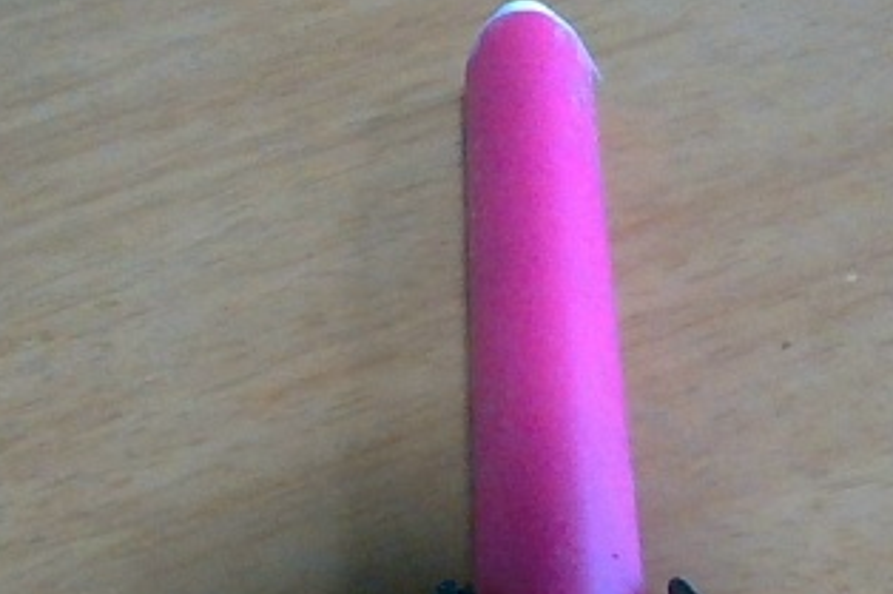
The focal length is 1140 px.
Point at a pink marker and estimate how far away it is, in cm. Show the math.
Location: (558, 547)
Opposite edges: (472, 405), (622, 391)
Size in the image = √((622 - 472)² + (405 - 391)²) = 151 px
Actual size ≈ 1.4 cm
Depth = focal length × actual size / size in the image = 1140 × 1.4 / 151 = 10.6 cm
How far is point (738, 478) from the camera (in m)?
0.12
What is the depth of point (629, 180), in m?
0.14
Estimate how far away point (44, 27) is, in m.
0.17
